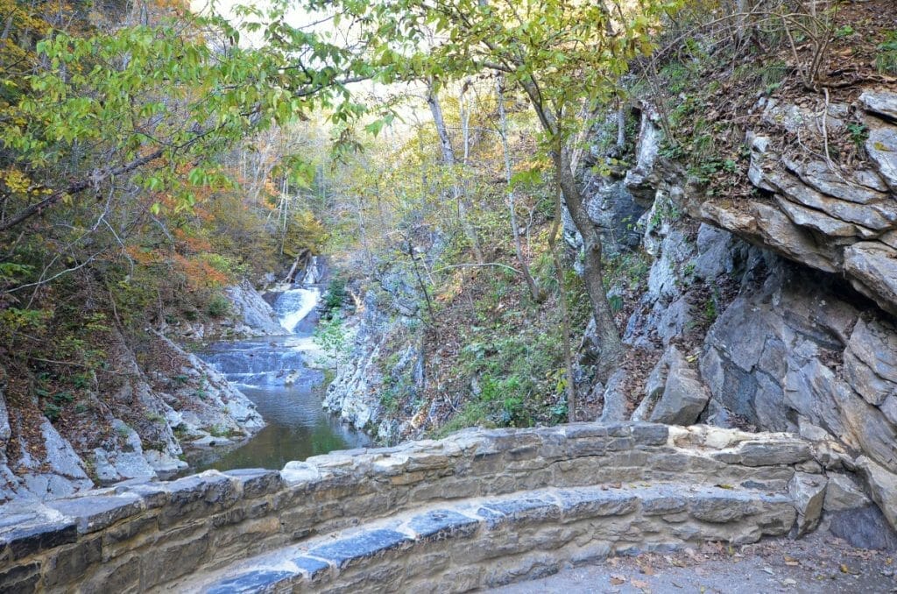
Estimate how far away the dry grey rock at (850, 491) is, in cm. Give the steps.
Edge pixels: (824, 501), (871, 501)
Physical span ≈ 35.9 cm
Apparent span = 871 − 824 = 47 px
Focal length ≈ 560 px
Depth = focal length × physical span ÷ apparent span = 560 × 35.9 ÷ 47 = 427.7 cm
